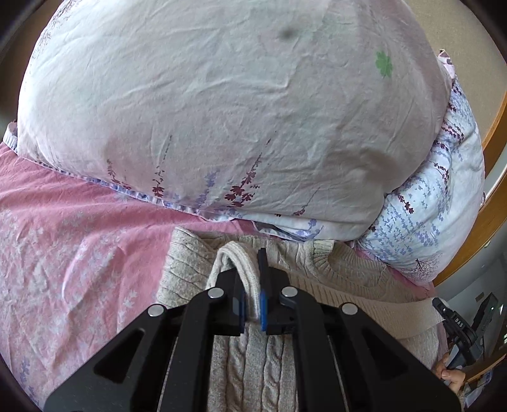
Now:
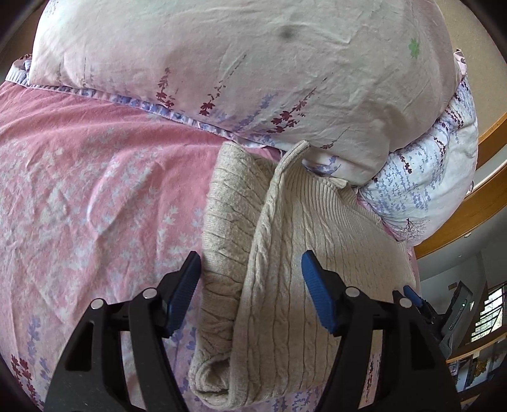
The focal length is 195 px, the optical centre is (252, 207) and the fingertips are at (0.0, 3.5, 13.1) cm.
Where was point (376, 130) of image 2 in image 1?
[357, 182]
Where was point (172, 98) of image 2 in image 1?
[125, 183]
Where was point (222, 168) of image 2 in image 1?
[170, 255]
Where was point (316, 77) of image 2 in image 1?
[257, 141]
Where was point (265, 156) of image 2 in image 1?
[232, 231]
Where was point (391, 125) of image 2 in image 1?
[376, 170]
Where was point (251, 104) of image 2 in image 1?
[196, 185]
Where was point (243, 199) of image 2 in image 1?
[190, 285]
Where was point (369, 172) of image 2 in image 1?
[361, 225]
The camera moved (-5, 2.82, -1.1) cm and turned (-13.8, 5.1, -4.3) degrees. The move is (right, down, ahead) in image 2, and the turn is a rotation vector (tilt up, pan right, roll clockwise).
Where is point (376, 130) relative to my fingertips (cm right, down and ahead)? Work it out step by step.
Same point in image 1: (357, 182)
Lens distortion: too large to triangulate
Depth by eye ≈ 16.7 cm
Right of the camera ≈ 13.3 cm
Down from the camera ≈ -8.2 cm
Offset = (right, down, depth) - fingertips = (13.3, -8.2, 16.7) - (0.0, 3.5, 13.1) = (13.3, -11.7, 3.6) cm
Would closing now pinch that exact spot? no
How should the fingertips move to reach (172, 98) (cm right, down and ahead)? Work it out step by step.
Same point in image 1: (125, 183)
Lens distortion: too large to triangulate
Depth by eye ≈ 12.8 cm
Right of the camera ≈ -6.4 cm
Down from the camera ≈ -8.7 cm
Offset = (right, down, depth) - fingertips = (-6.4, -8.7, 12.8) - (0.0, 3.5, 13.1) = (-6.4, -12.2, -0.3) cm
Would closing now pinch that exact spot? no
